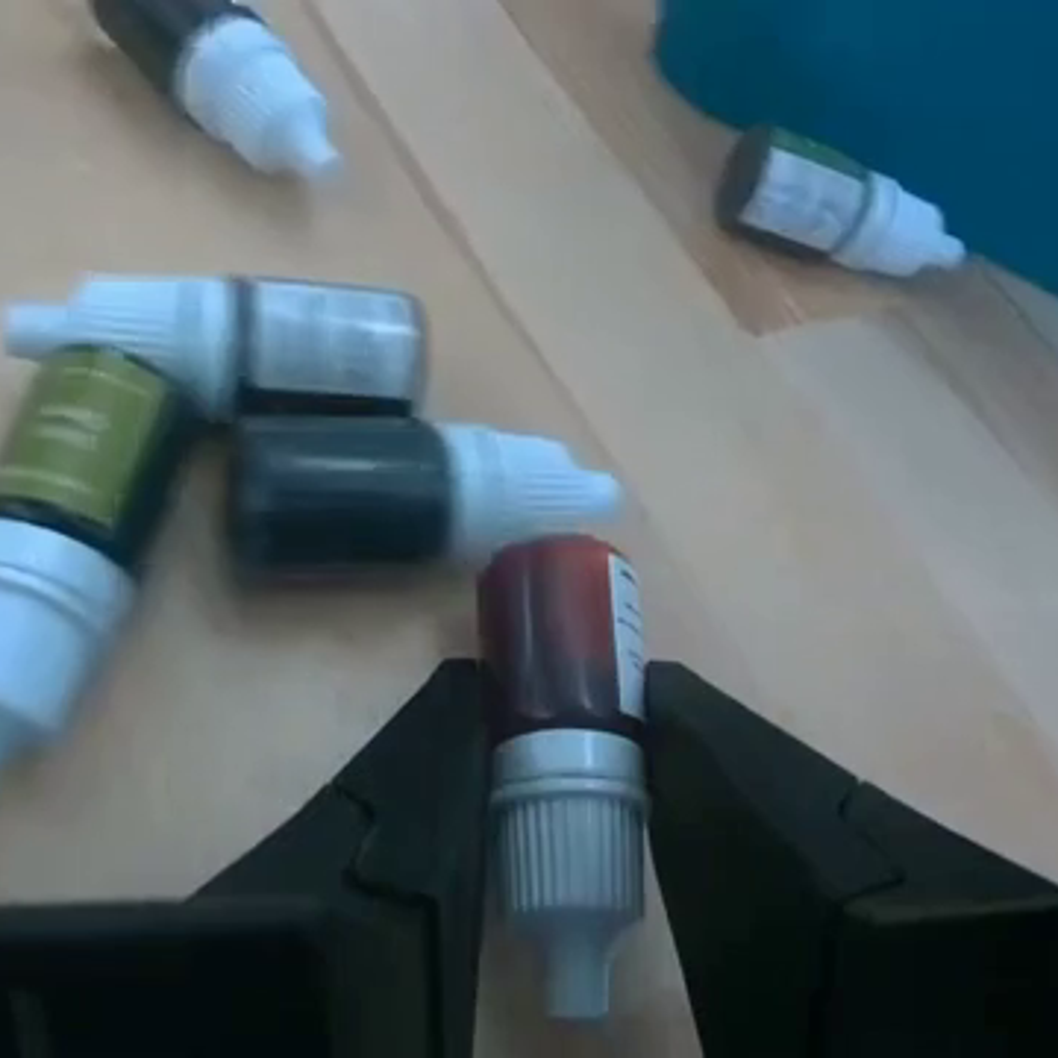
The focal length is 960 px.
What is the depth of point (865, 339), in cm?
17.5
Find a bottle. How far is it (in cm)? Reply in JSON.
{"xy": [39, 571], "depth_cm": 8.6}
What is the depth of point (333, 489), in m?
0.10
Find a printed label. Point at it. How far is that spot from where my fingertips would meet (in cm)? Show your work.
Where the fingertips would meet: at (561, 698), depth ~ 10.9 cm
Printed label: at (92, 409), depth ~ 9.5 cm
Ahead = object depth - fingertip depth = 9.5 - 10.9 = -1.4 cm
Right of the fingertips ~ -4.8 cm
Down from the fingertips ~ -3.1 cm
Straight-line distance = sqrt(ahead**2 + right**2 + down**2) = sqrt((-1.4)**2 + (-4.8)**2 + (-3.1)**2) = 5.9 cm
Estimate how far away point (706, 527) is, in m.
0.14
